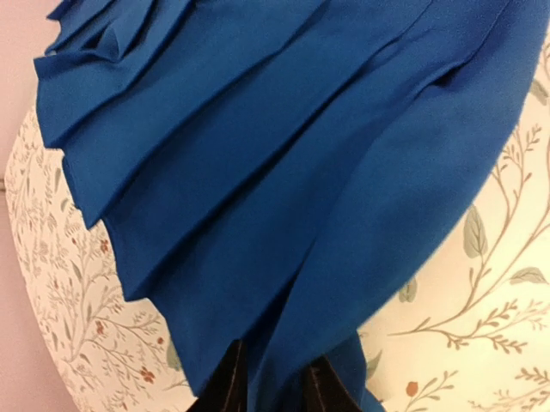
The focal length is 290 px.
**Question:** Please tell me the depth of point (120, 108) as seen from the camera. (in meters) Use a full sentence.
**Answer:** The camera is separated from point (120, 108) by 0.201 m.

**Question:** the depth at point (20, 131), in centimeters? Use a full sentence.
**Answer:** In this image, the depth of point (20, 131) is roughly 37.3 cm.

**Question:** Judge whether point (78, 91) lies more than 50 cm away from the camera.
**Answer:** No.

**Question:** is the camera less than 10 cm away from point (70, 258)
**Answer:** No.

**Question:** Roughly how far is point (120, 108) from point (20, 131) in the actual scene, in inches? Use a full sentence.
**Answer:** The vector from point (120, 108) to point (20, 131) has a length of 14.6 in.

